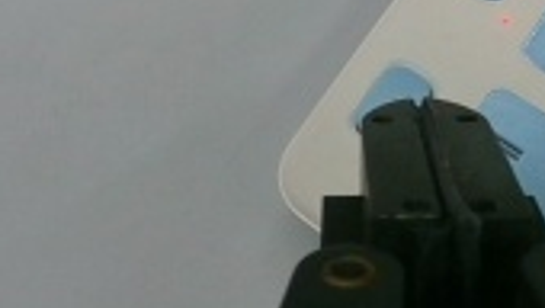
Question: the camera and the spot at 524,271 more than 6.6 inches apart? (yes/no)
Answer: No

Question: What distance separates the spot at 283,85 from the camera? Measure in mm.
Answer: ~197 millimetres

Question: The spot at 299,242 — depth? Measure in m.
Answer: ~0.185 metres

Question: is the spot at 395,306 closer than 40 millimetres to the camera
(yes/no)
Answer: No

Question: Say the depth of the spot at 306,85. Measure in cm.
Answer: ~19.5 centimetres

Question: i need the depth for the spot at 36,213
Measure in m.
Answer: ~0.211 metres

